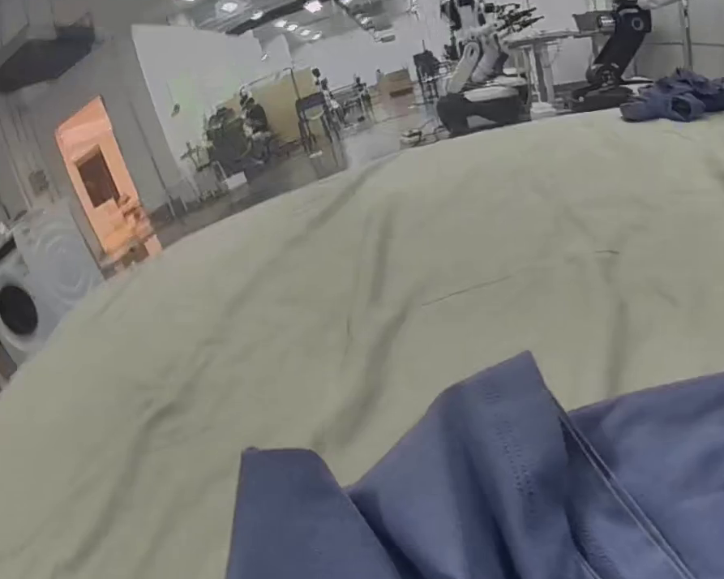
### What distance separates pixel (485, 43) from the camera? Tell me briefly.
Roughly 368.4 cm from the viewpoint.

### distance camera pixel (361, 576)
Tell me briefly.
11.0 cm from the camera.

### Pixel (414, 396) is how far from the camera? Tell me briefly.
Estimated at 23.2 cm.

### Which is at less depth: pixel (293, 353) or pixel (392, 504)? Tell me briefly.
The closer one is pixel (392, 504).

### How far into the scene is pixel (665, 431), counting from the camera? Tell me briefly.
It's 12.4 cm away.

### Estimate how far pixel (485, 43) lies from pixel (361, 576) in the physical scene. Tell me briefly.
I'd say 433.9 cm.

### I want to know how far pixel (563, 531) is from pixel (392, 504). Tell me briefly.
roughly 5.0 cm

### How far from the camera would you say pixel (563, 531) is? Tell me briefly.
That's 10.4 cm.

